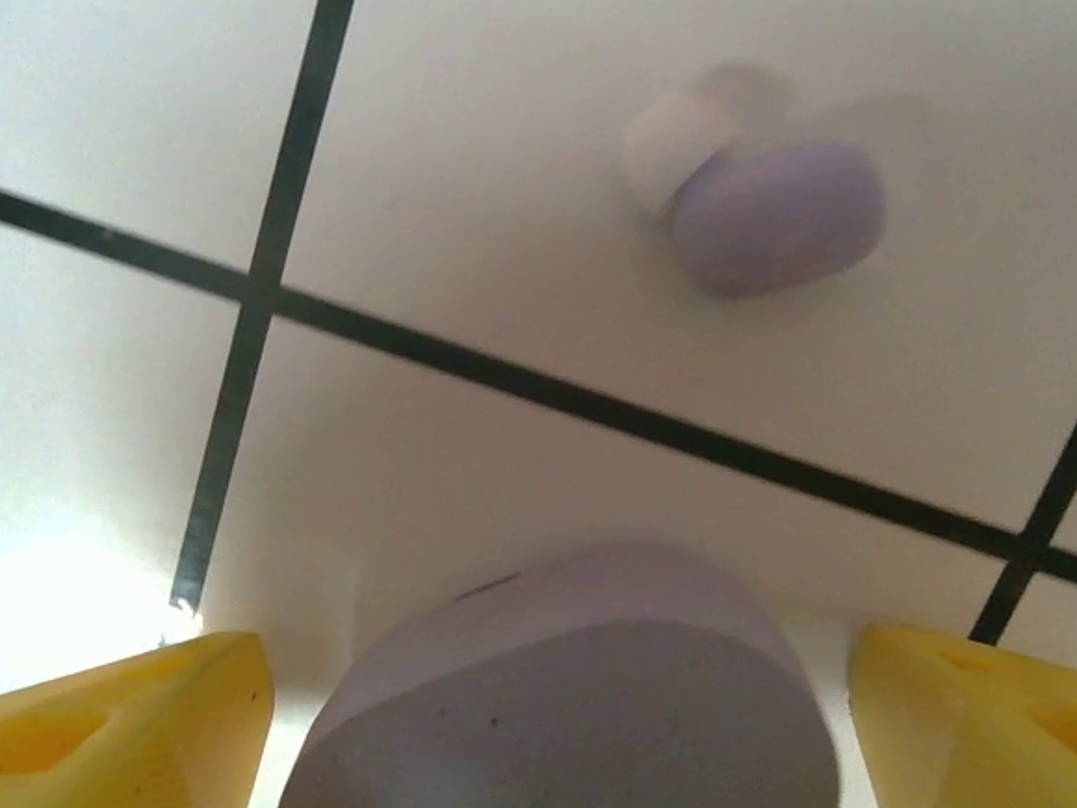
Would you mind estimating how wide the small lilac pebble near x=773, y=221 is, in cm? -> 1.4
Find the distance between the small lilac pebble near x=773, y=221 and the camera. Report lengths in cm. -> 7.4
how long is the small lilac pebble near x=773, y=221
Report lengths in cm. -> 2.2
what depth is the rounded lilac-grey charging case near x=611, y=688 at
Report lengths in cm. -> 6.9
